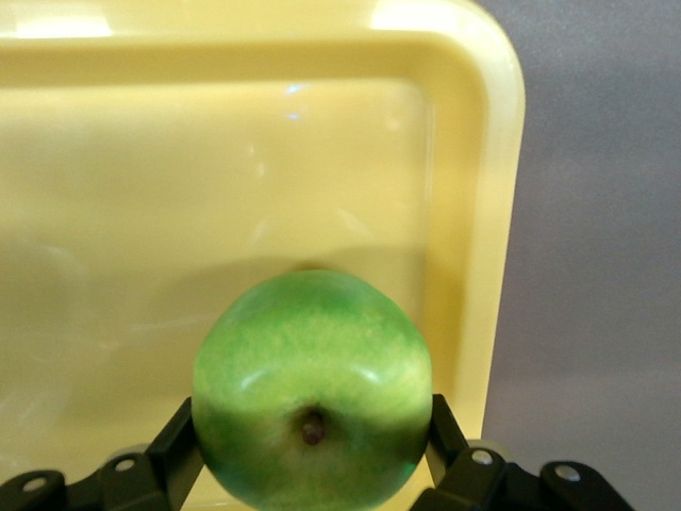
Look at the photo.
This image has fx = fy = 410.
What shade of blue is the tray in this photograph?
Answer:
The tray is not blue; it is yellow.
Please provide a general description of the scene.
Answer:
A green apple is positioned between two black gripper fingers above a shiny yellow tray with rounded corners. The tray rests on a plain grey surface.
How do point (594, 52) and point (55, 29) compare, which is closer to the camera?
Answer:
That would be point (55, 29).
Would you say the round green apple located at (314, 386) or point (409, 262) is farther from the camera?
Answer:
My answer is point (409, 262).
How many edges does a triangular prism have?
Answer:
Nine edges
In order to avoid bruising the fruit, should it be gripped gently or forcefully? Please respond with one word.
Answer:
Gently
Work out how far point (459, 273) is from the camera's viewpoint. In centimeters, please. A rough figure will do.
Answer:
Somewhere near 16 cm.
Measure the straight-line distance from the round green apple located at (314, 386) to point (441, 262). In centimeters, please. A rough figure will do.
Answer:
Straight line: 8 cm.
